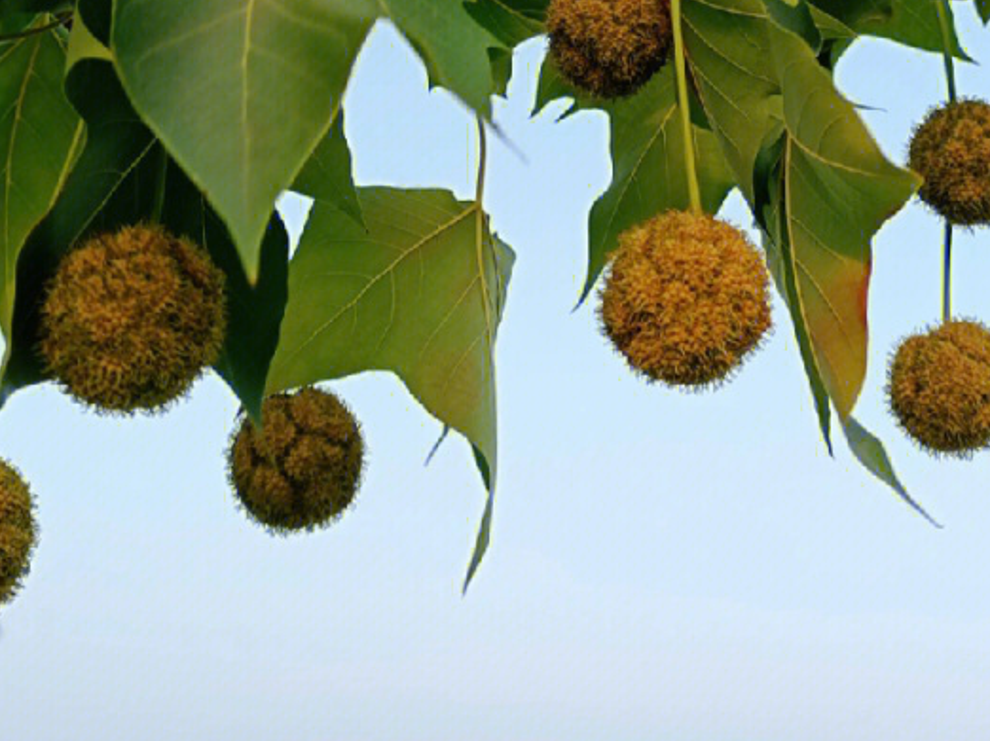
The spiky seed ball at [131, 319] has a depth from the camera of 374 mm.
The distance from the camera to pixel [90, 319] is 374 mm.
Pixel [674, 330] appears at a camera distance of 388 mm.
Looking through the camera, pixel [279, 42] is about 329 mm away.
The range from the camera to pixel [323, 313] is 453 mm.
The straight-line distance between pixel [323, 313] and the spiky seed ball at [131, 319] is 82 mm.
